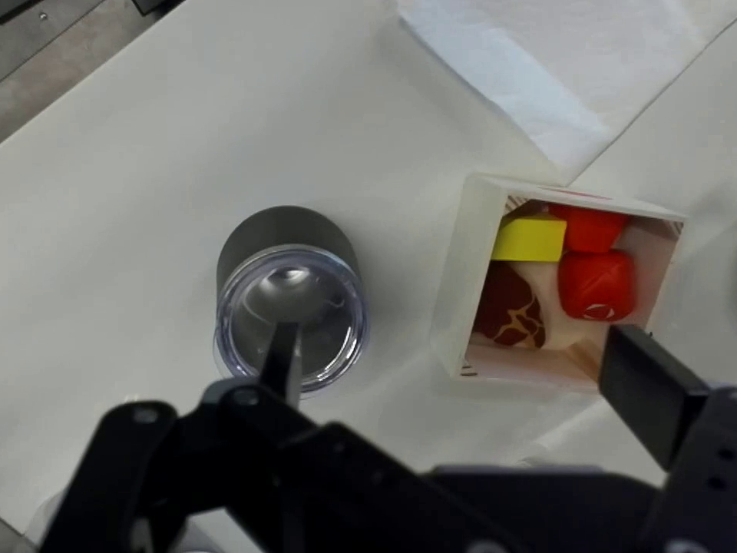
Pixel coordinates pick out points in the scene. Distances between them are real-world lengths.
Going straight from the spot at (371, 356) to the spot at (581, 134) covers 21.6 centimetres.
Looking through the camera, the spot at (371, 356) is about 43.2 centimetres away.
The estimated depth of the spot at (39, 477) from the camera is 41.9 centimetres.
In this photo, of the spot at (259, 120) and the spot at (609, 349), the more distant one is the spot at (259, 120).
